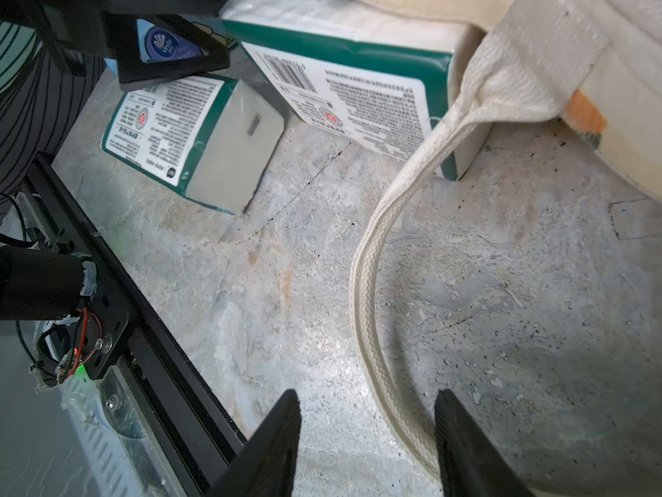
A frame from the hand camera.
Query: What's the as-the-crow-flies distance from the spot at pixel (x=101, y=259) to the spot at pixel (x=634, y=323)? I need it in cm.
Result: 45 cm
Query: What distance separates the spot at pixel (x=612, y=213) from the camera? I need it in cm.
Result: 13 cm
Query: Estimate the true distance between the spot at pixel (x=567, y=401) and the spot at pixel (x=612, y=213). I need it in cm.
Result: 9 cm
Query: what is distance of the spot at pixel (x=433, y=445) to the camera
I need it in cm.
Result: 14 cm
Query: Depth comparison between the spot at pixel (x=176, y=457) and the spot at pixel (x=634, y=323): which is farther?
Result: the spot at pixel (x=176, y=457)
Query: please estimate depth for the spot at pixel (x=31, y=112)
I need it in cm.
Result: 47 cm
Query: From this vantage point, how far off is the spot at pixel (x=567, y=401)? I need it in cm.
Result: 12 cm
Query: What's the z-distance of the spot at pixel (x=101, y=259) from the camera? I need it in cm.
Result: 33 cm
